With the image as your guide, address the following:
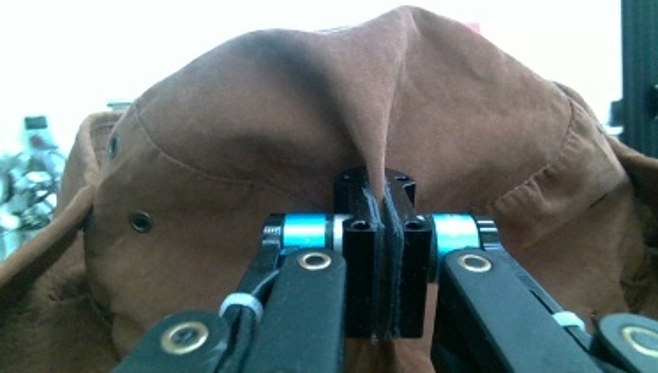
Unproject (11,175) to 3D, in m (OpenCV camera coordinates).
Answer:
(-2.192, -0.074, 2.650)

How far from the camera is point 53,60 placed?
2849 millimetres

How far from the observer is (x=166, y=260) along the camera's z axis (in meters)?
0.147

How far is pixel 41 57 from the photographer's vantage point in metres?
2.843

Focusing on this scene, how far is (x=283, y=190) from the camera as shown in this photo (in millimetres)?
141

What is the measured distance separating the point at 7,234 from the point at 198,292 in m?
2.949

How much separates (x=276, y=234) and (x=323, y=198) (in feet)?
0.183

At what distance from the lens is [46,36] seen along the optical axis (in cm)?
279.3

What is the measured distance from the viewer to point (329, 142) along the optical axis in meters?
0.125

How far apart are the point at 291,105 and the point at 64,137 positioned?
362.2cm

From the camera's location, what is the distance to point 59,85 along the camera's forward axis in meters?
2.911

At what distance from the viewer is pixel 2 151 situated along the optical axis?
2.635m

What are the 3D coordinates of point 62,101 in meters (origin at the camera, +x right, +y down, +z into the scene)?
(-2.055, -0.655, 2.953)

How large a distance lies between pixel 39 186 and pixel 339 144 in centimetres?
327.0

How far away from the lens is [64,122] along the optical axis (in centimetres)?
301.7

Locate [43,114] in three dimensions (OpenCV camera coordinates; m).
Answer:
(-2.226, -0.565, 2.983)
